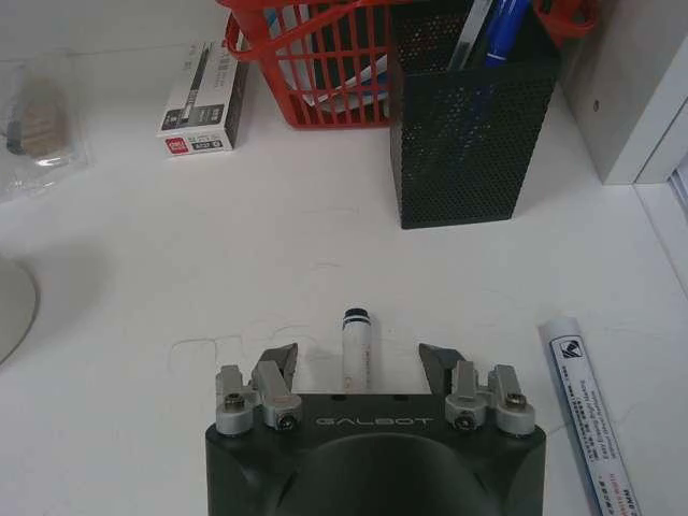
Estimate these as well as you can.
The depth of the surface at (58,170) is 13.7 inches.
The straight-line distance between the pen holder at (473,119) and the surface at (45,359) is 11.0 inches.
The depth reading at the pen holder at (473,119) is 8.1 inches.
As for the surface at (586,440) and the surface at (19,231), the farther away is the surface at (19,231).
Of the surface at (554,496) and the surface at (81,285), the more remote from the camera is the surface at (81,285).
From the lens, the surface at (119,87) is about 16.4 inches away.
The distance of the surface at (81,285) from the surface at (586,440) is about 12.0 inches.
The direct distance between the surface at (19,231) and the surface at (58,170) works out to 2.5 inches.
